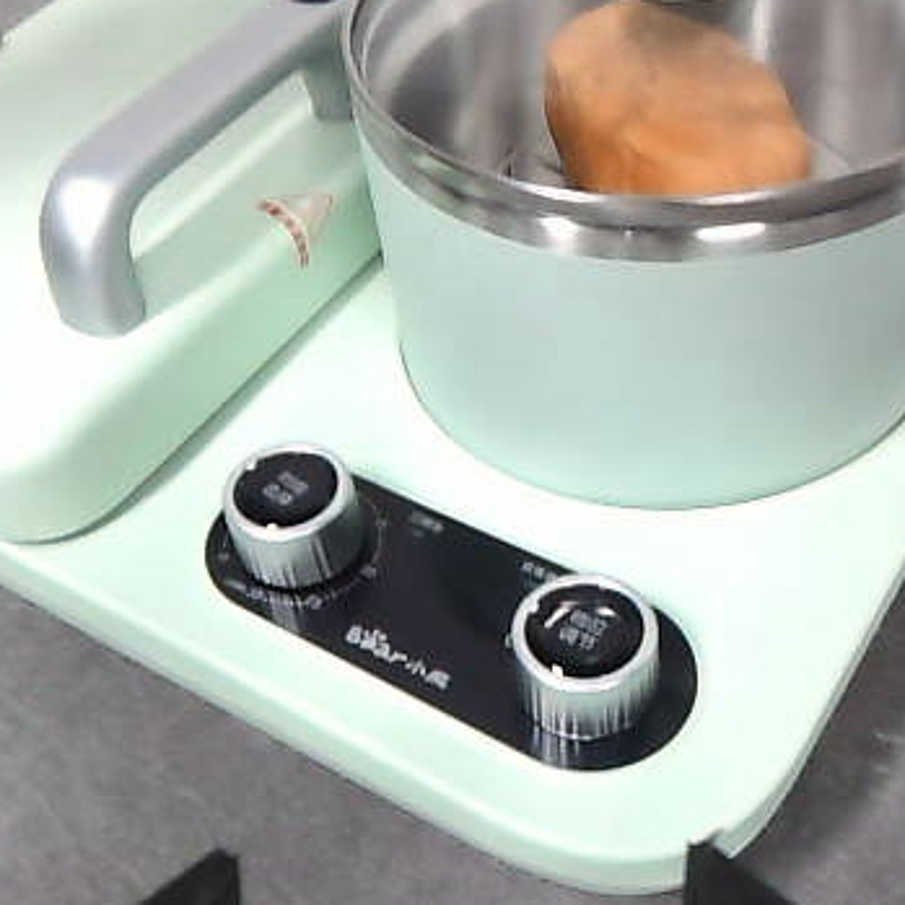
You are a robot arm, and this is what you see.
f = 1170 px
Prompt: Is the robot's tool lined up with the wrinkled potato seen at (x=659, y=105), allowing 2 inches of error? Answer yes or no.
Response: No

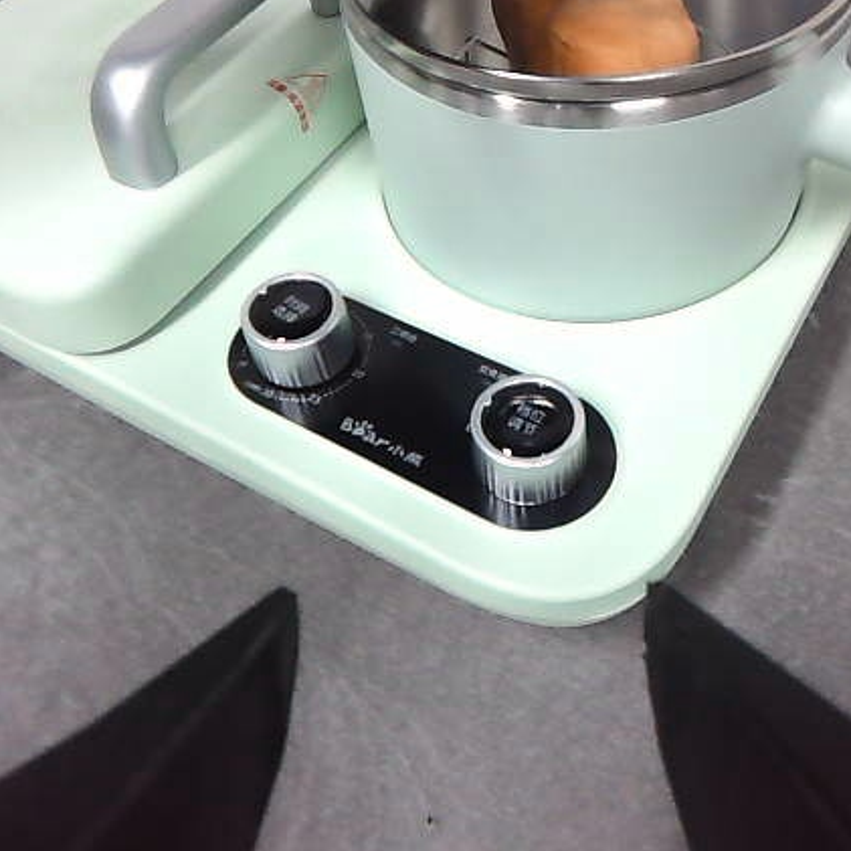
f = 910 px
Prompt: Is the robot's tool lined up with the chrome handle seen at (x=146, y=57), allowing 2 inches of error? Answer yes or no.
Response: No

